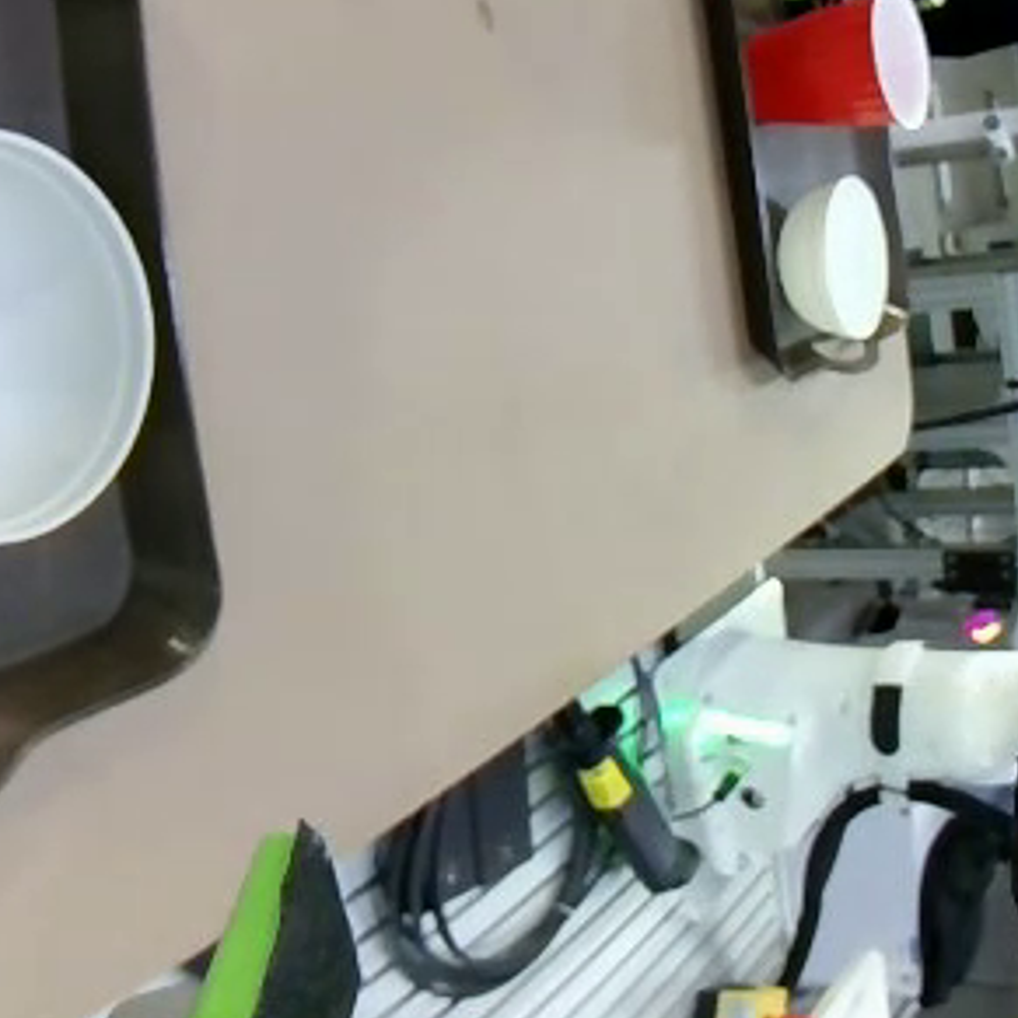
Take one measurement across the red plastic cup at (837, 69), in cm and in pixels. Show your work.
True span ~ 7.9 cm
Opposite edges: (837, 5), (837, 124)
Apparent span = 124 - 5 = 119 px
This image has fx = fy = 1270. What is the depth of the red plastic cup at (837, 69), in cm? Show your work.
Depth = focal length * true span / apparent span = 1270 * 7.9 / 119 = 84.3 cm
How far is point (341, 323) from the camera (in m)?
0.533
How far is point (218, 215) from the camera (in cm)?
47.5
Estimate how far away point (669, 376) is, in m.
0.782
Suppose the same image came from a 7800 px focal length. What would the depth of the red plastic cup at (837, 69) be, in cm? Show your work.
Depth = focal length * true span / apparent span = 7800 * 7.9 / 119 = 517.8 cm
